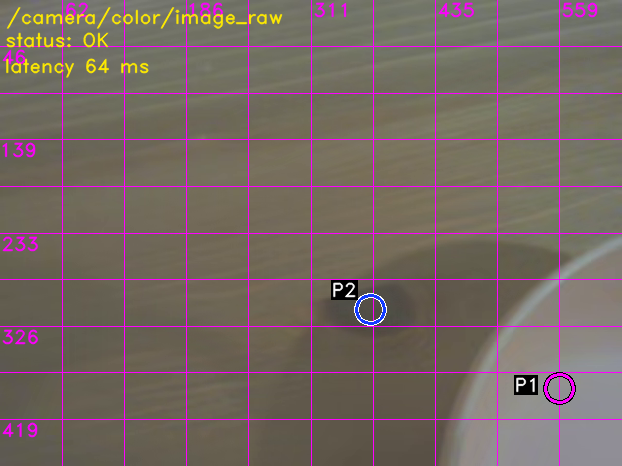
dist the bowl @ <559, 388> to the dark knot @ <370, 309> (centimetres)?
6 centimeters
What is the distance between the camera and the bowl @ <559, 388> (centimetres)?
16 centimeters
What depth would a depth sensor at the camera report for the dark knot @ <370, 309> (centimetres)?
17 centimeters
